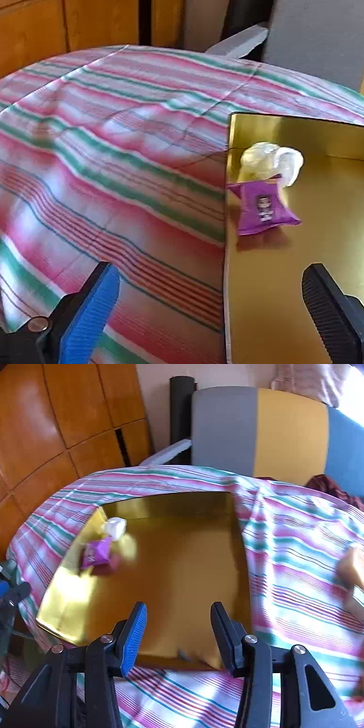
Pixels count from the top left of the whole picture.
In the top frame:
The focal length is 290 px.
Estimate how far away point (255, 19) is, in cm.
98.1
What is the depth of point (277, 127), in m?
0.34
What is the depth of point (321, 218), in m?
0.28
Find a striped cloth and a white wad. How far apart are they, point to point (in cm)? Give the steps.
Striped cloth: at (98, 158), depth ≈ 33.0 cm
White wad: at (272, 158), depth ≈ 29.3 cm
Difference across the image ≈ 19.9 cm
Depth difference = 33.0 - 29.3 = 3.7 cm
Straight-line distance = √(difference across the image² + depth difference²) = √(19.9² + 3.7²) = 20.2 cm
